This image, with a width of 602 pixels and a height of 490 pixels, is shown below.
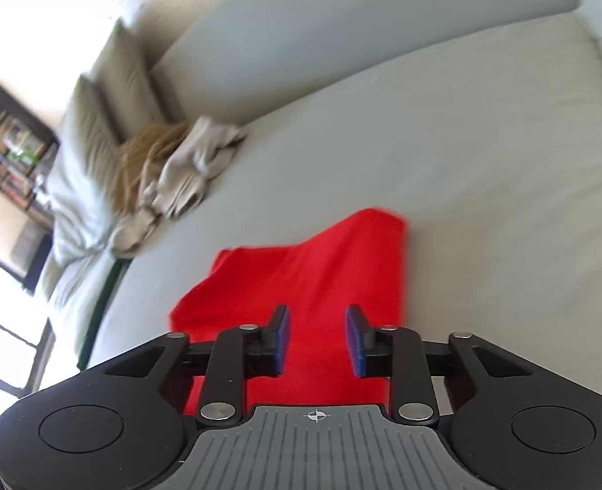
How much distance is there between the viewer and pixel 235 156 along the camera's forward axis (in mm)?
535

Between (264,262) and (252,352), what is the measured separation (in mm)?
181

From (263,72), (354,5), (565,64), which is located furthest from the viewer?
(263,72)

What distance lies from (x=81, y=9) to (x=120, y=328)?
95.5 centimetres

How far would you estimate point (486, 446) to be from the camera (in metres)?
0.04

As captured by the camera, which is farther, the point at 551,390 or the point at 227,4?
the point at 227,4

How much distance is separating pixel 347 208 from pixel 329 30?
33.5cm

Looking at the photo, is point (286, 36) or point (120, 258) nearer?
point (286, 36)

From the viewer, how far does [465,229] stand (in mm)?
204

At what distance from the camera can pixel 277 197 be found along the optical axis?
0.38 m

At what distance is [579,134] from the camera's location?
0.572 feet

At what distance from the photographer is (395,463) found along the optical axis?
4.4 cm

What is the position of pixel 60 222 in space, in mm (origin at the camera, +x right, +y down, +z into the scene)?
(-1002, -89, 1125)

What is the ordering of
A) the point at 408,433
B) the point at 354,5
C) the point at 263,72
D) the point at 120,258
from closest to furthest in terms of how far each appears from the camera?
the point at 408,433 < the point at 354,5 < the point at 263,72 < the point at 120,258

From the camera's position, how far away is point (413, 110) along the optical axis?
0.31 meters

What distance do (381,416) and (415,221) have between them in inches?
7.83

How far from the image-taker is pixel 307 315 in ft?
0.66

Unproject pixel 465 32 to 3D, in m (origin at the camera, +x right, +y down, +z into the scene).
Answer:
(0.213, -0.281, 0.338)

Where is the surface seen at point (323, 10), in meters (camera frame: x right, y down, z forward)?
(0.029, -0.361, 0.424)

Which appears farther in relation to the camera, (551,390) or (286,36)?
(286,36)

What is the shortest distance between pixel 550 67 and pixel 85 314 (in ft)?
3.06

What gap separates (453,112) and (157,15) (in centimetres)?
80.4

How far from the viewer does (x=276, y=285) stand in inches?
9.30
